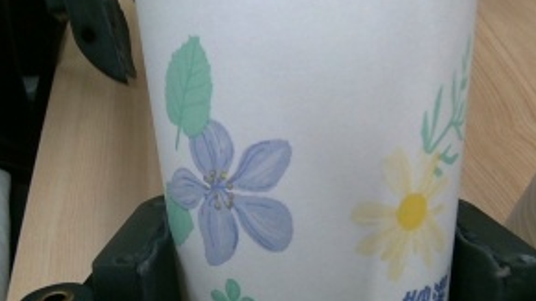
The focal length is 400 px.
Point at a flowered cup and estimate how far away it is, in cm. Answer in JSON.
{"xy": [309, 69], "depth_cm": 5.5}
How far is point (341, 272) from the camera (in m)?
0.065
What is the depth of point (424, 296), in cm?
7.1
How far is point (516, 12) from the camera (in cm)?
30.5
